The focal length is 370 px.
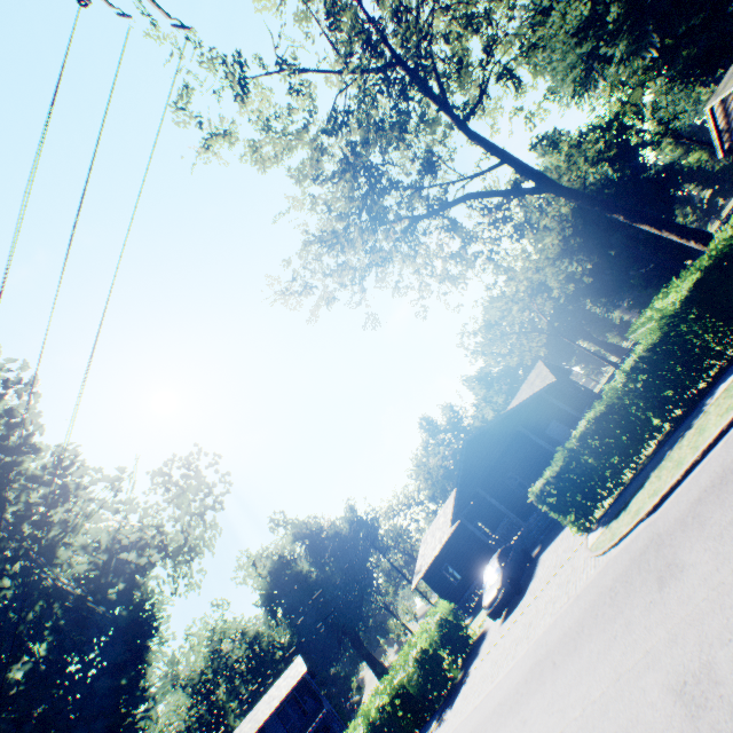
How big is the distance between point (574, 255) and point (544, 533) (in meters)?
39.4

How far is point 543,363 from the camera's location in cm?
3119

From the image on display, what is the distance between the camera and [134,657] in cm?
1552

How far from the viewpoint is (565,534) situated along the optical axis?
54.4 feet

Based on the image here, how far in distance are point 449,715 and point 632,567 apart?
36.1 ft

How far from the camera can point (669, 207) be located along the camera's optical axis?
154 ft

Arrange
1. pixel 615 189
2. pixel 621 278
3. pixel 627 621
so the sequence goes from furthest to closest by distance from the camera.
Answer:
pixel 621 278 > pixel 615 189 > pixel 627 621

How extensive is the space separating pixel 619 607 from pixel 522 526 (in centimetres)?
1642

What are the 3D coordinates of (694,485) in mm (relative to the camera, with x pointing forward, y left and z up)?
(8062, -7218, -2608)

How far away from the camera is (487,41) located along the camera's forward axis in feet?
51.3

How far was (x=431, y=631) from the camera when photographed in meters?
19.1

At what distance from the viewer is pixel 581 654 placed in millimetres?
7633

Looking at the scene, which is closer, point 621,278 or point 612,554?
point 612,554

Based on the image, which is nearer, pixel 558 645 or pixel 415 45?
pixel 558 645

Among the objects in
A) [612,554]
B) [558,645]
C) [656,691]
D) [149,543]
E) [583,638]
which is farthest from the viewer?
[149,543]

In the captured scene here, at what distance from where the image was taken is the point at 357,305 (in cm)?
1811

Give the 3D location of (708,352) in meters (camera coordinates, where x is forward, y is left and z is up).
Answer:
(11.12, -10.37, 0.43)

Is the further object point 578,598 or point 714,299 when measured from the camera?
point 714,299

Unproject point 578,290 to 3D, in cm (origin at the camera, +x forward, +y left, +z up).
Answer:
(5522, -3201, 1148)

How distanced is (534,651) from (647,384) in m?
8.87

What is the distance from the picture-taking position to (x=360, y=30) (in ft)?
48.2

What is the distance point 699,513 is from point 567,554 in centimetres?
817

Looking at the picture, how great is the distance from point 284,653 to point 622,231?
87.5m
